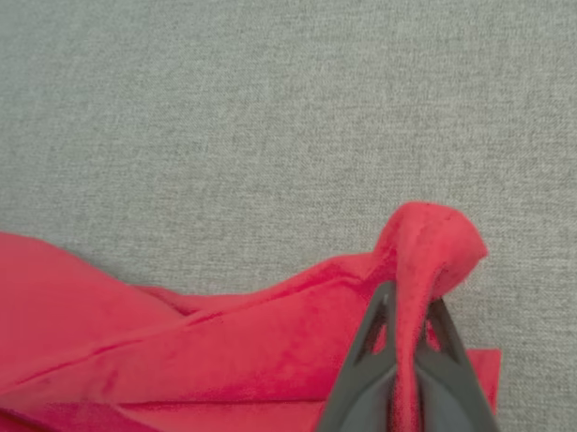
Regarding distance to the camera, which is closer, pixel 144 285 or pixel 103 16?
pixel 144 285

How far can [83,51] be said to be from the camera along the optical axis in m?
0.281

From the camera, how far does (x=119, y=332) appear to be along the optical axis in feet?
0.597

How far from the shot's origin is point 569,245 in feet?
0.455

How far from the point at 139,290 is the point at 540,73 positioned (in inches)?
6.97

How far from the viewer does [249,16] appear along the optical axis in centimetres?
24.3

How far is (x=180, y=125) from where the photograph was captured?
22.7cm

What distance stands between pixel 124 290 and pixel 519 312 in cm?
14.6

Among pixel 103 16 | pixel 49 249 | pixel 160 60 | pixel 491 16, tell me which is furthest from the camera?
pixel 103 16

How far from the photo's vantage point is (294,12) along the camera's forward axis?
233 mm

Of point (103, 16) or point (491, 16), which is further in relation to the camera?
point (103, 16)

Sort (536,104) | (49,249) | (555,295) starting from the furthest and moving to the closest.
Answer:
(49,249) > (536,104) > (555,295)

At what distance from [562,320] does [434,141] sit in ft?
0.266

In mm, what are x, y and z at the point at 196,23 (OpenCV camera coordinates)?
(-44, -96, 255)

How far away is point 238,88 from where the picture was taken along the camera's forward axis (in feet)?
0.733

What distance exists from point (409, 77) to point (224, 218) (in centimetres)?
9.5

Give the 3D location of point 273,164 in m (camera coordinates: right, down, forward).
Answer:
(-0.005, -0.021, 0.198)

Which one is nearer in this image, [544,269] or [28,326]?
[544,269]

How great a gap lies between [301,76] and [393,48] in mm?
42

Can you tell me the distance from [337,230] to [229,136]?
7.0cm

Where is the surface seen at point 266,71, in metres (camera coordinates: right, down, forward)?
(-0.008, -0.065, 0.222)

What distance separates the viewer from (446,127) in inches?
6.86

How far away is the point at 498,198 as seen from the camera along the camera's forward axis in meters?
0.155
